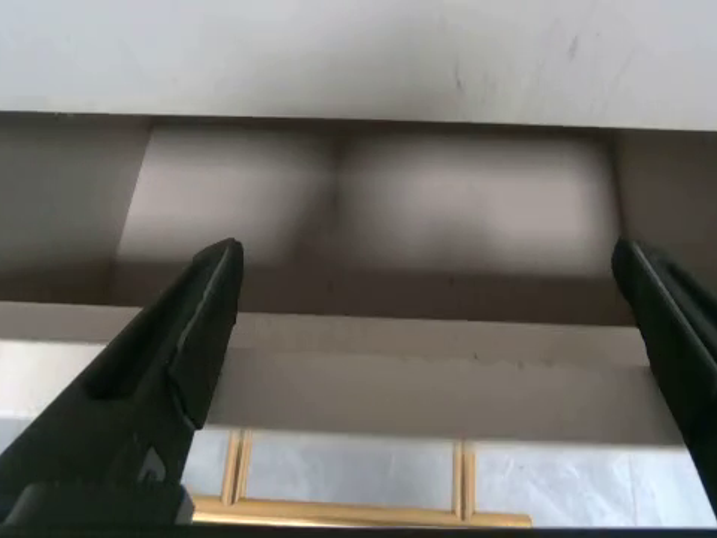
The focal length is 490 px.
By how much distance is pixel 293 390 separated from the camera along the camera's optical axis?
13.2 centimetres

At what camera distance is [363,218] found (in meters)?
0.325

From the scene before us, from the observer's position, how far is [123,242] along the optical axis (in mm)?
336

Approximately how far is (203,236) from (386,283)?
0.417 ft

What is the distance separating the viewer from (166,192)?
1.141 ft

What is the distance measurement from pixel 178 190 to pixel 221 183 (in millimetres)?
31

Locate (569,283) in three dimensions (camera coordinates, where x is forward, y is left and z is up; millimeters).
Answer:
(296, -133, -9)

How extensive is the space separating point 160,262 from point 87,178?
6.6 cm

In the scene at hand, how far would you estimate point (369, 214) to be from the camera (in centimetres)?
32.6

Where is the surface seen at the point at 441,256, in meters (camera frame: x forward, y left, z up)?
(0.312, -0.054, 0.008)

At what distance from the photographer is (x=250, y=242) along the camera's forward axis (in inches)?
12.98

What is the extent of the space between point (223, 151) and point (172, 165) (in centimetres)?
3.7

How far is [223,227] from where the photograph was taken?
13.19 inches

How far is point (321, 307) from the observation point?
12.21 inches

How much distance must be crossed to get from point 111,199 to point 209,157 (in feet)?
0.228

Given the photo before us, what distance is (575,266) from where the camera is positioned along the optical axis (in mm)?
299

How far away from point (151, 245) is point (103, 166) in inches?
2.25

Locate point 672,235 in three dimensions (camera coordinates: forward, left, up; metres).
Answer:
(0.246, -0.168, 0.018)
